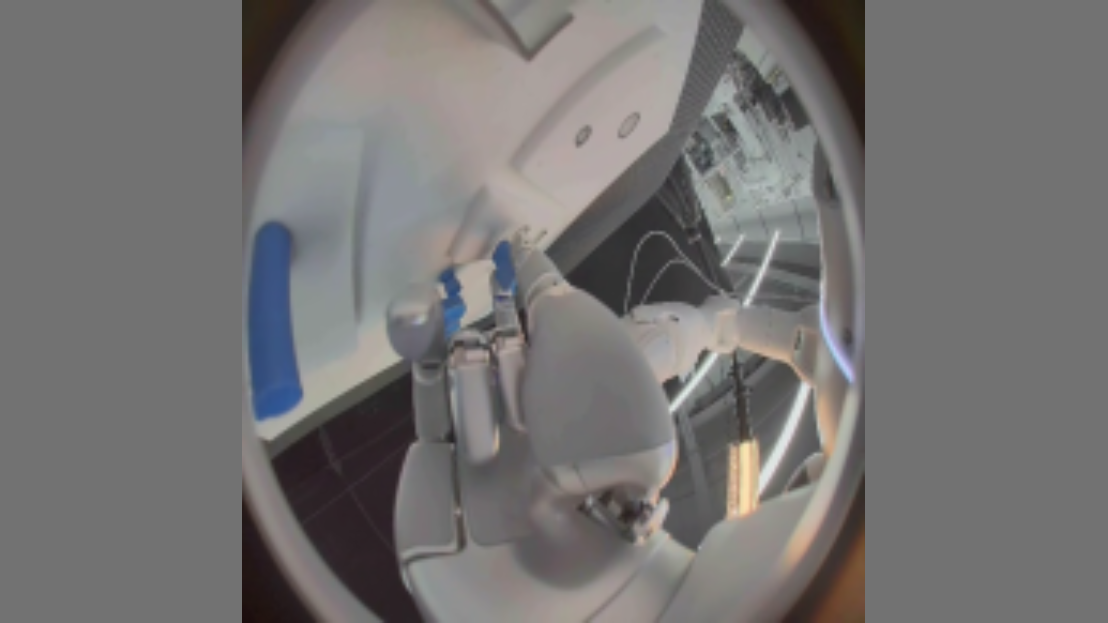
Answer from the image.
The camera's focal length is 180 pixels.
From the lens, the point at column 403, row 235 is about 6.8 cm away.
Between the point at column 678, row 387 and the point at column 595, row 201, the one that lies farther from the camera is the point at column 678, row 387.
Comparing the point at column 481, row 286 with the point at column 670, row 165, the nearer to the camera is the point at column 481, row 286.
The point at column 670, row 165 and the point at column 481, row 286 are 44.6 cm apart.
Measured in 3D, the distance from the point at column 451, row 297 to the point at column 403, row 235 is 6.1 cm.
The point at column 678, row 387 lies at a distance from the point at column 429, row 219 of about 138.3 cm.
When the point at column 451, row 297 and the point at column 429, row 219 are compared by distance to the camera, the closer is the point at column 429, row 219.
